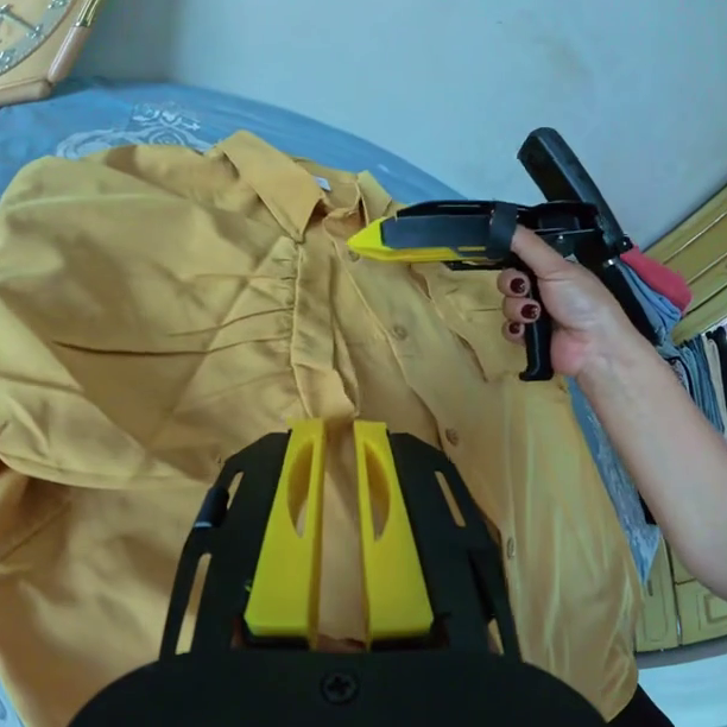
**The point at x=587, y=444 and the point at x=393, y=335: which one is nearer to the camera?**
The point at x=393, y=335

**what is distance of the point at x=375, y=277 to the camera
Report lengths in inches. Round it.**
14 in

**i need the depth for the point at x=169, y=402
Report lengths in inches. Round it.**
6 in

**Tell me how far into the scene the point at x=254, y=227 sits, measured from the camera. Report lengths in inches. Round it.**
12 in

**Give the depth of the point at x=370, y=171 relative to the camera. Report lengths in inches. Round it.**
23 in

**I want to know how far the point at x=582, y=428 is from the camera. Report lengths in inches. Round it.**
20 in

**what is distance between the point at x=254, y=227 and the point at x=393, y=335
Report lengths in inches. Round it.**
6 in

